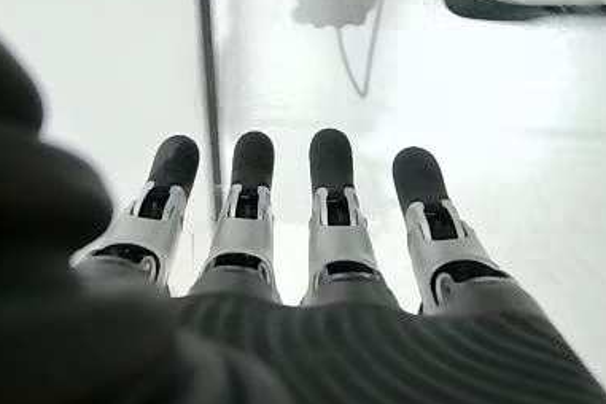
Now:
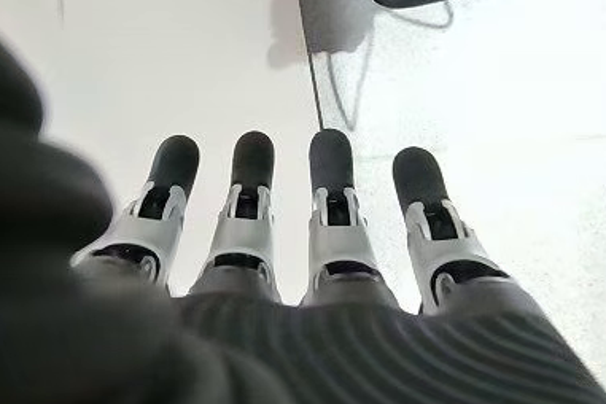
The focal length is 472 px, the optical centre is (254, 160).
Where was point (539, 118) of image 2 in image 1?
[399, 103]
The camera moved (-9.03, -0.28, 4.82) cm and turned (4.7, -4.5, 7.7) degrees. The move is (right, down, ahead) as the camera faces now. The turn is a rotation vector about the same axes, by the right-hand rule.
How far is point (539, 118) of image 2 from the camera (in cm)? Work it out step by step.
In image 1: (399, 103)
Lens distortion: small
Corrected for the turn = (399, 103) rotated by (-4.7, 4.5, -7.7) degrees = (433, 119)
Parallax in x = 433 - 539 = -106 px
Pixels from centre = 433 - 254 = 179 px
Depth = (focal length · move right - pixels from centre · move ahead) / parallax = (472 · (-9.03) - 179 · 4.82) / (-106) = (-4262.16 - 862.78) / (-106) = -5124.94 / (-106) = 48.3 cm
